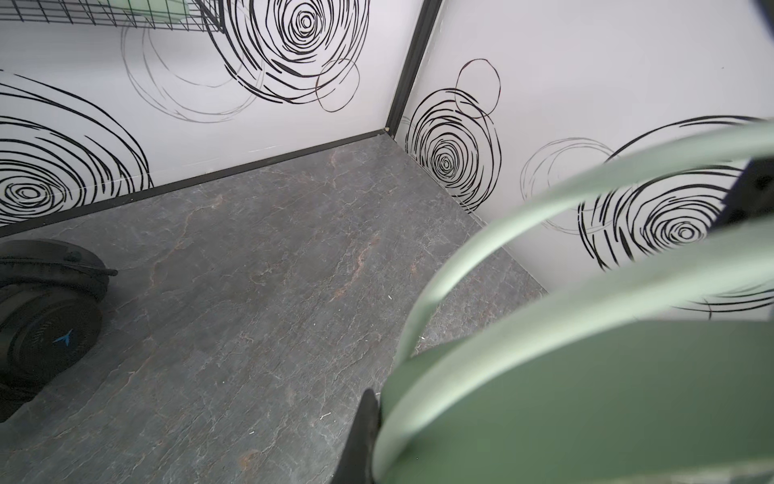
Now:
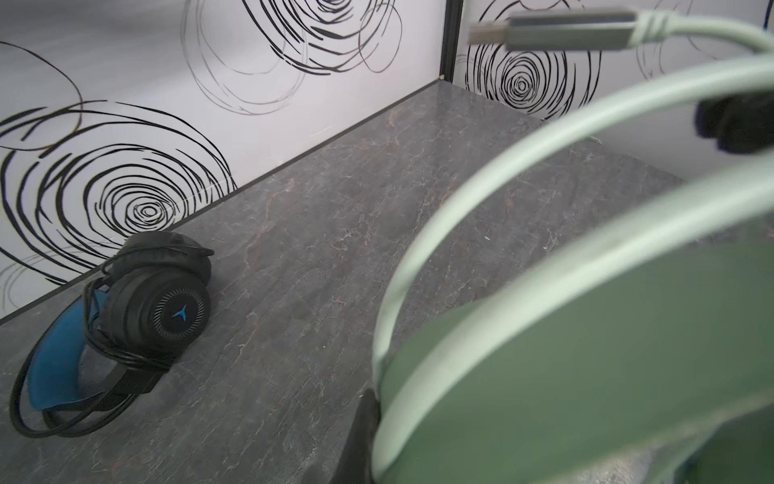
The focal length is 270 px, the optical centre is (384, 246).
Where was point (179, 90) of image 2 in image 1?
[106, 80]
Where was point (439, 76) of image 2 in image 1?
[385, 128]
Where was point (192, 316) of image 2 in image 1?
[76, 341]
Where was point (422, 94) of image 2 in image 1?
[366, 142]
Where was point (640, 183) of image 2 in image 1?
[504, 272]
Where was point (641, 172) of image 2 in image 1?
[507, 264]
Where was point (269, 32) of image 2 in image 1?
[226, 53]
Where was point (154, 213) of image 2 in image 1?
[35, 196]
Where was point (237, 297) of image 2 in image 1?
[134, 317]
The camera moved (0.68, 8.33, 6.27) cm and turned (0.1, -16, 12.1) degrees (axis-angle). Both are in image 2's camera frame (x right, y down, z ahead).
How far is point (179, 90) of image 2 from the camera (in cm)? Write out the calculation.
Same point in image 1: (106, 80)
Lens distortion: small, but non-square pixels can throw off triangulation
Depth by eye ≈ 42.0 cm
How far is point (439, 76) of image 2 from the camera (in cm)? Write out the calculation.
Same point in image 1: (385, 128)
Lens distortion: small, but non-square pixels can throw off triangulation
Depth by eye ≈ 76.0 cm
